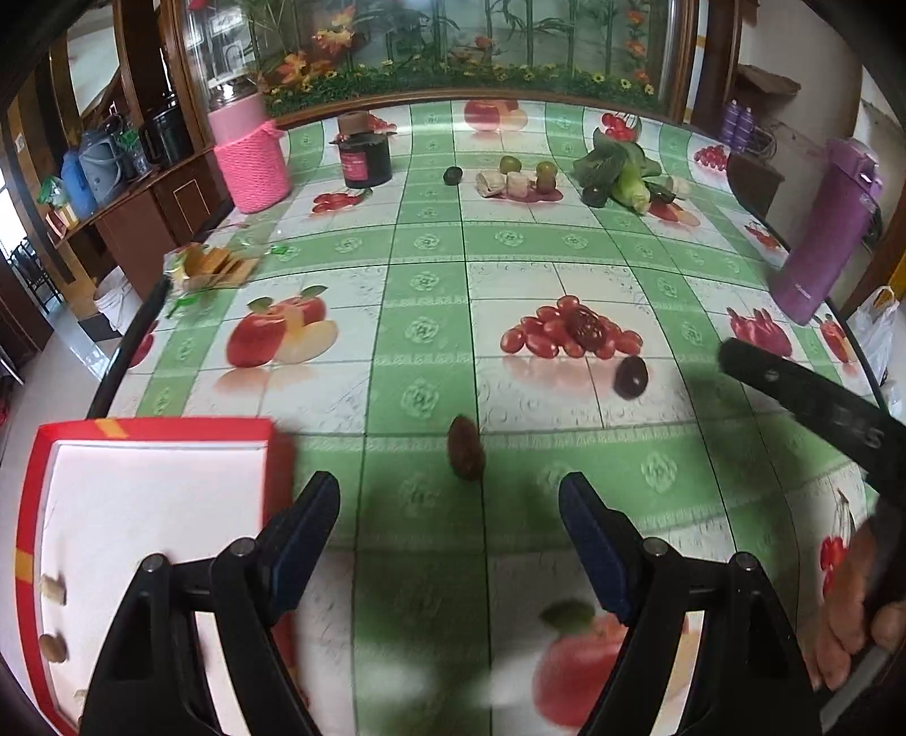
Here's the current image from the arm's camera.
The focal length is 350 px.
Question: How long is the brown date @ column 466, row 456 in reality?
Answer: Along its longest axis, the brown date @ column 466, row 456 measures 3.3 cm.

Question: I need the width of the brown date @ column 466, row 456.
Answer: The brown date @ column 466, row 456 is approximately 1.7 cm in width.

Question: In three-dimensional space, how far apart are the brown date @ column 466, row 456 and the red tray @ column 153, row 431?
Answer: The 3D distance between the brown date @ column 466, row 456 and the red tray @ column 153, row 431 comes to 18.0 cm.

